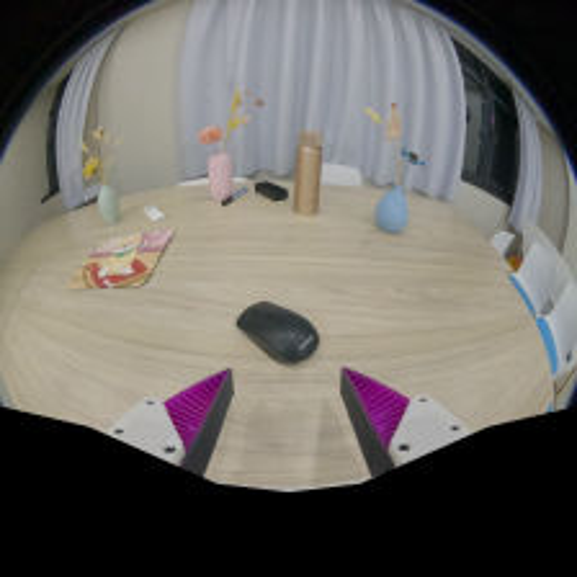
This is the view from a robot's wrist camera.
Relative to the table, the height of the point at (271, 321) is 27 mm.
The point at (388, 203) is 79 mm above the table.
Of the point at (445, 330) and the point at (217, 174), the point at (217, 174) is higher.
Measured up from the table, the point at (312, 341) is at 23 mm.
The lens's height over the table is 241 mm.
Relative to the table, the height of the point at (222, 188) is 44 mm.
